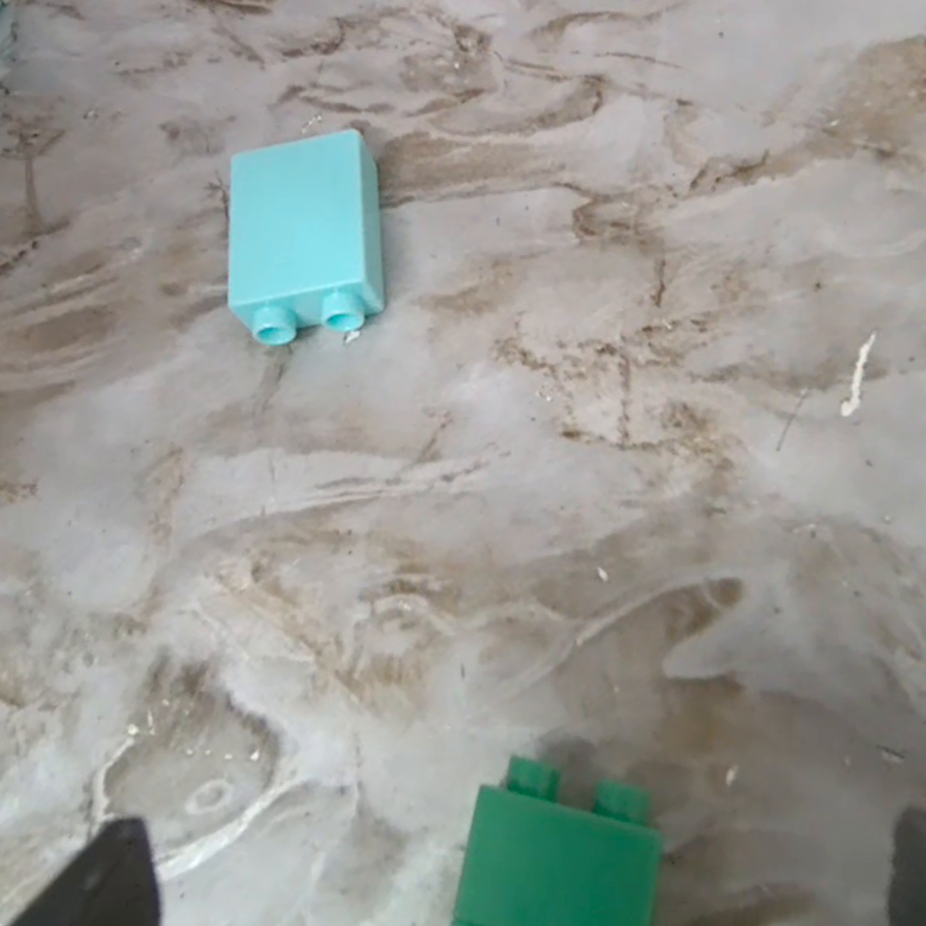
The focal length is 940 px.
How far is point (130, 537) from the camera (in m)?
0.204
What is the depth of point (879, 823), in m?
0.162
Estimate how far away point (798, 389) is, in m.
0.194
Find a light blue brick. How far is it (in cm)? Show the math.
Pixel: (301, 188)
Endpoints: (298, 141), (308, 325)
Apparent span = sqrt((308 - 298)**2 + (325 - 141)**2) = 184 px
Real span ~ 4.1 cm
Depth = focal length * real span / apparent span = 940 * 4.1 / 184 = 20.9 cm
